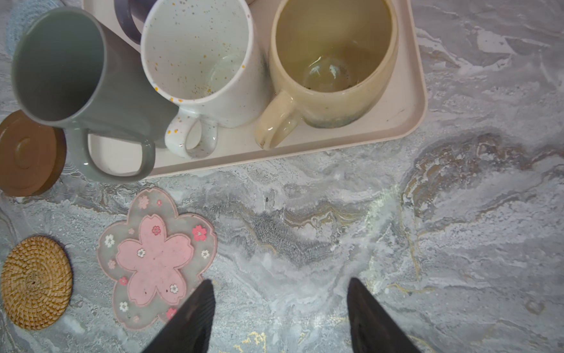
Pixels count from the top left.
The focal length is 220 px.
Q1. How far back from the lens is the tray at <403, 119>, in centimeters?
A1. 22.0 centimeters

Q2. camera to the beige cup at <332, 52> distance pls
I need it in centimeters.
A2. 21.8 centimeters

Q3. Checking: how far is the beige cup at <332, 52> from the tray at <403, 119>, in centimeters?
A3. 9.5 centimeters

Q4. The point at <181, 54> or the point at <214, 341>: which one is nearer the camera?
A4. the point at <181, 54>

Q5. Am I right that the point at <203, 101> is closer to the camera than the point at <286, 343>, or not? Write 1 for yes and 0 for no.
A5. 1

Q6. If I drew a straight line from the point at <416, 135> to the point at <516, 141>, how long would it be, in centimeters?
A6. 8.7 centimeters

Q7. Estimate the camera's range to the point at <354, 139>. I need it in centimeters.
A7. 22.6 centimeters

